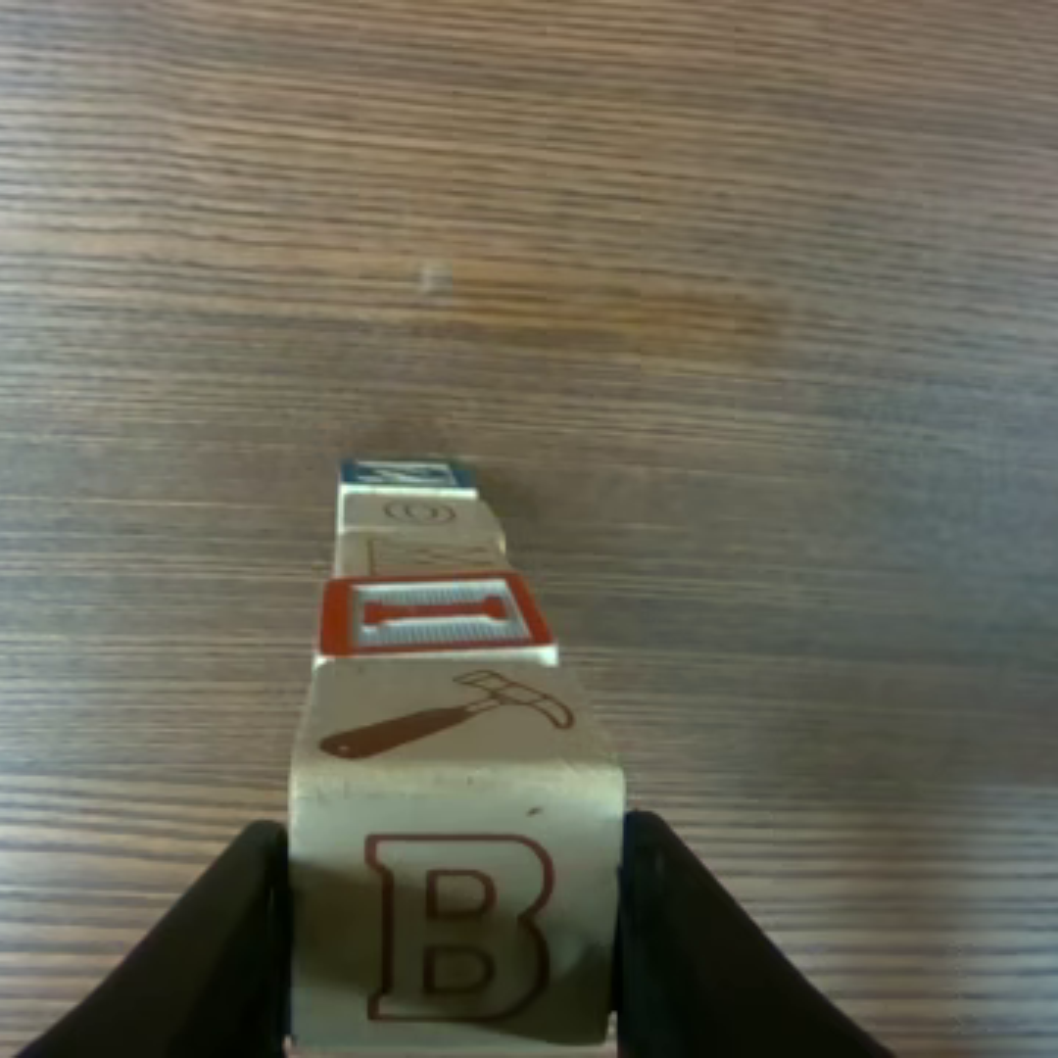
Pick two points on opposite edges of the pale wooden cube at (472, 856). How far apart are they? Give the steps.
Actual span: about 3.0 cm
Edge pixels: (292, 856), (618, 856)
Span in the image = 618 - 292 = 326 px
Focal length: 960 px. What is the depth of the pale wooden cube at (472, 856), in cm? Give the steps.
Distance = focal length * actual span / span in the image = 960 * 3.0 / 326 = 8.8 cm
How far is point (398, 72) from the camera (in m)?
0.207
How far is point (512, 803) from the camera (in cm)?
8.7
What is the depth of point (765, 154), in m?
0.219
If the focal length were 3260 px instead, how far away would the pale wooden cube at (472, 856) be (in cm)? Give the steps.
Distance = focal length * actual span / span in the image = 3260 * 3.0 / 326 = 30.0 cm
